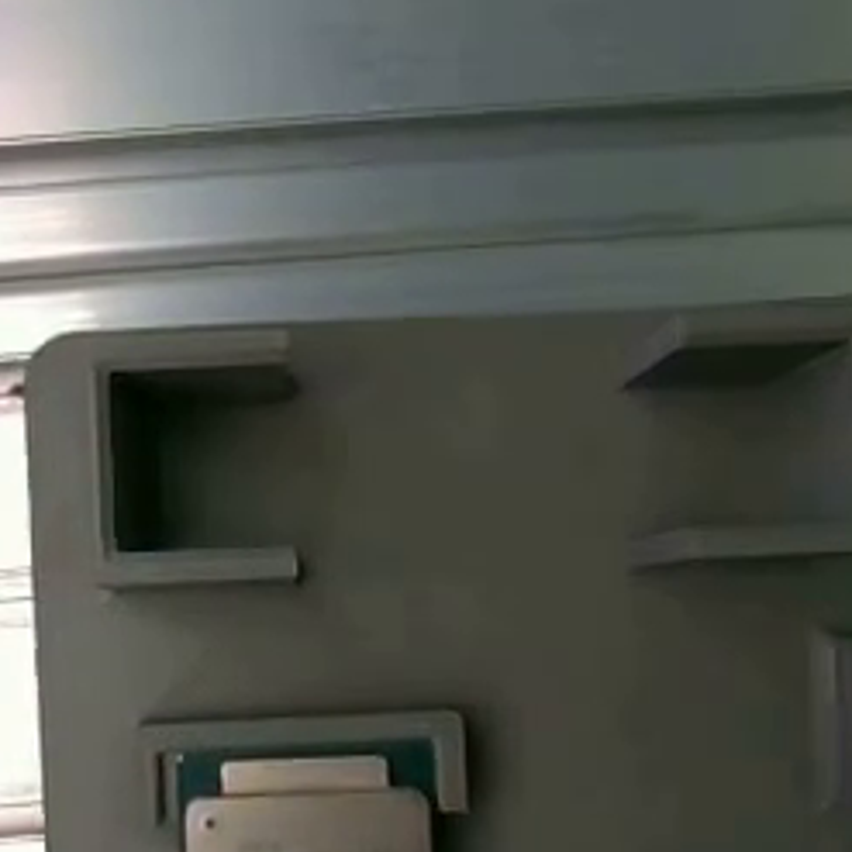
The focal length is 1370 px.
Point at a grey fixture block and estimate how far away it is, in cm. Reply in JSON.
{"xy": [770, 453], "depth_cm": 24.8}
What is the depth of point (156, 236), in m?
0.254
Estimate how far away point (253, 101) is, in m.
0.253
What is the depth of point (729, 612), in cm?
24.9
